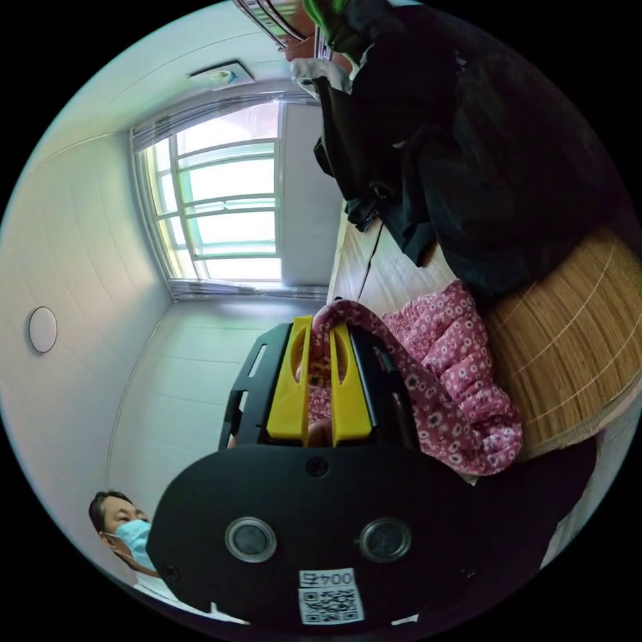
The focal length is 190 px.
The spot at 322,231 sits 2.39 metres from the camera.
From the lens, the spot at 179,393 is about 1.90 metres away.
The spot at 182,297 lies at roughly 2.90 metres from the camera.
From the spot at 322,231 to the spot at 182,448 it is 3.26 metres.
The spot at 322,266 has a depth from the camera of 2.86 metres.
Comparing the spot at 182,448 with the spot at 221,388, the nearer to the camera is the spot at 182,448.
The distance from the spot at 259,290 to the spot at 179,393 is 1.99 metres.
The spot at 221,388 lies at a distance from the spot at 322,266 of about 2.30 metres.
